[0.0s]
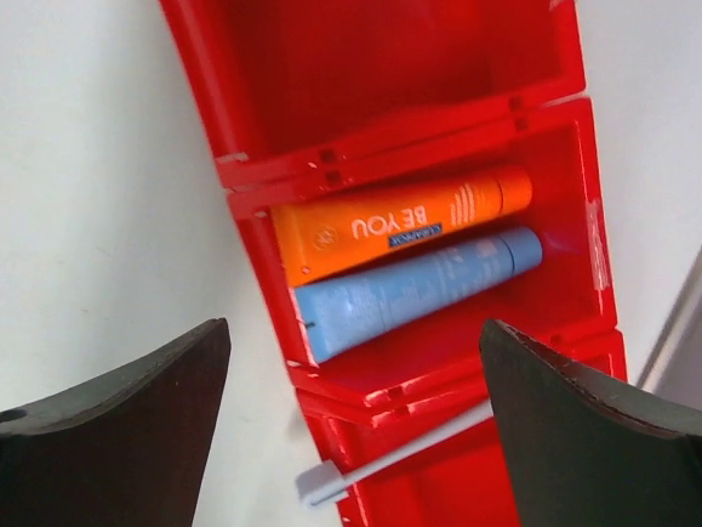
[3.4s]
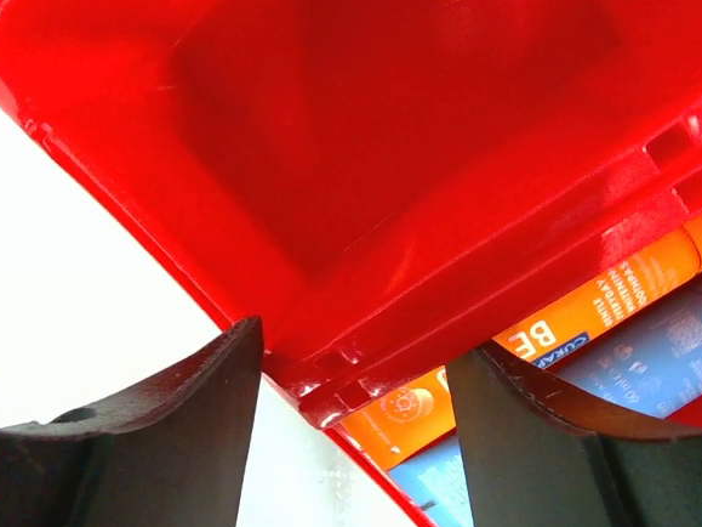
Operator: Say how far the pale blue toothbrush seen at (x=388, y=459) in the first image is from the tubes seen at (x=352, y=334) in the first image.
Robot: 8.6 cm.
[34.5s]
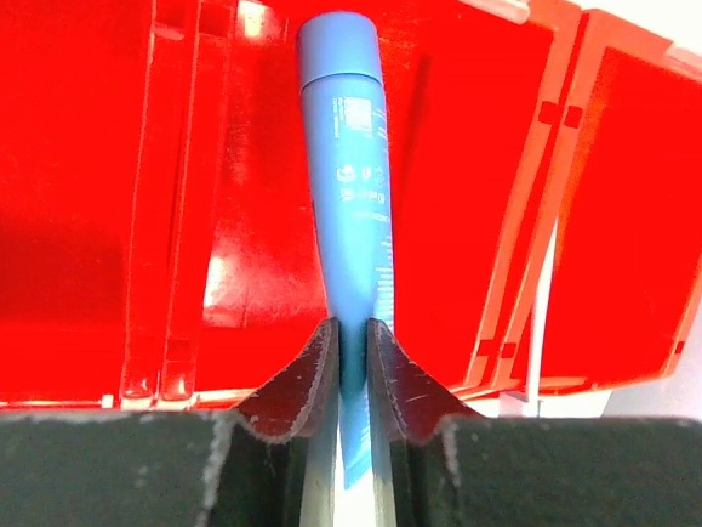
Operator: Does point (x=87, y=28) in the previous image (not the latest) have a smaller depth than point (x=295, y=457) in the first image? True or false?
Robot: True.
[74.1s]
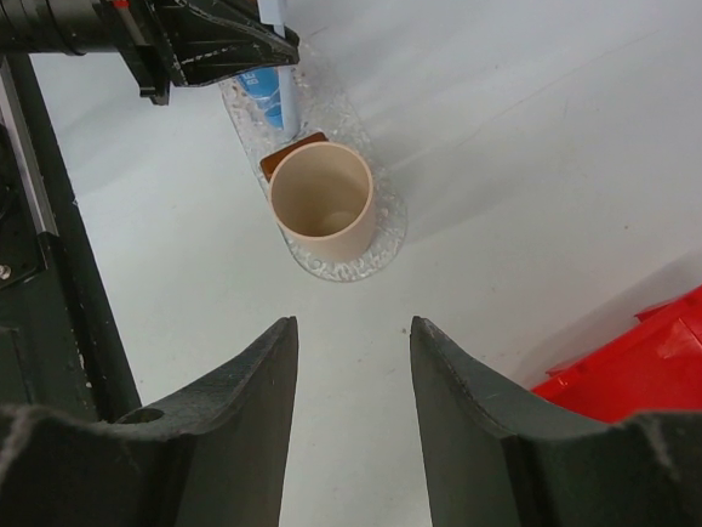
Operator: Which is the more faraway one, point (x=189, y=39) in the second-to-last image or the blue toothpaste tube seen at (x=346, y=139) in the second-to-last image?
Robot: The blue toothpaste tube seen at (x=346, y=139) in the second-to-last image.
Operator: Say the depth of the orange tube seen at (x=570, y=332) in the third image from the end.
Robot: 15.7 cm.
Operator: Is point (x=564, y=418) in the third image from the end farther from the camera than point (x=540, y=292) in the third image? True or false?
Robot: False.
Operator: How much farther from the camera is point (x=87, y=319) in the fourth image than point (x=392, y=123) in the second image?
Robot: 30.8 cm.
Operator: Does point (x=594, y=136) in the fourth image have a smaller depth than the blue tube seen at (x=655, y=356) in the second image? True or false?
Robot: False.
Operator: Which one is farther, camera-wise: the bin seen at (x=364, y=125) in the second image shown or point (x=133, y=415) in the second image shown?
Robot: The bin seen at (x=364, y=125) in the second image shown.
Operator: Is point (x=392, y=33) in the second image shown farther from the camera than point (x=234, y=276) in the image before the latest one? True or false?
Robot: False.
